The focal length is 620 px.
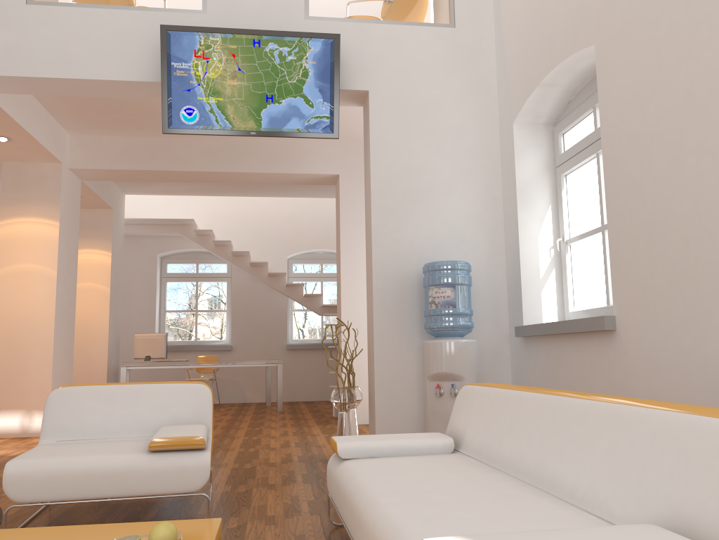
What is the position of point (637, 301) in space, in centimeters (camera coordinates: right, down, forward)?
(147, 17, 329)

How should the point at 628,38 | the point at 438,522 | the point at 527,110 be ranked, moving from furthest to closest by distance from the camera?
1. the point at 527,110
2. the point at 628,38
3. the point at 438,522

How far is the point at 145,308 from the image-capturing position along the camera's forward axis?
430 inches

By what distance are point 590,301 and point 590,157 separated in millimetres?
1152

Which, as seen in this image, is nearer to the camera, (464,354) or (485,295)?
(464,354)

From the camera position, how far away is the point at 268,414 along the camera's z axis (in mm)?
8673

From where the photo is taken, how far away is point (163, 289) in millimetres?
11321

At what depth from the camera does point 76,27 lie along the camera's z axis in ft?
16.3

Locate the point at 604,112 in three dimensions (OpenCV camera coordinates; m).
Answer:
(1.42, -0.91, 3.62)

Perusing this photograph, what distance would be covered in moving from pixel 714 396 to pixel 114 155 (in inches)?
261

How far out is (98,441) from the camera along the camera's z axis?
340 cm

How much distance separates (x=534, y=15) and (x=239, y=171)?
158 inches

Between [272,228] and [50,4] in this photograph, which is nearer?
[50,4]

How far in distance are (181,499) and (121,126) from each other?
15.8 feet

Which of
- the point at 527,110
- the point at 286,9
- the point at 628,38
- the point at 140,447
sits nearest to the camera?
the point at 140,447

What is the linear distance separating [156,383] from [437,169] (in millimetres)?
2834

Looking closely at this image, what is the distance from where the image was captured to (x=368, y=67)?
5241 mm

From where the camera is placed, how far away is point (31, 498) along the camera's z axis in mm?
2808

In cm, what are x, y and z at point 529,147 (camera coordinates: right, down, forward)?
(137, -98, 500)

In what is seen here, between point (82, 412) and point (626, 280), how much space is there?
309 cm

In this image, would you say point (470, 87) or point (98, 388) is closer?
point (98, 388)

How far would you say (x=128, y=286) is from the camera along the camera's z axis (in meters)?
10.9

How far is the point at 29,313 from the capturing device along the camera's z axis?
674 cm
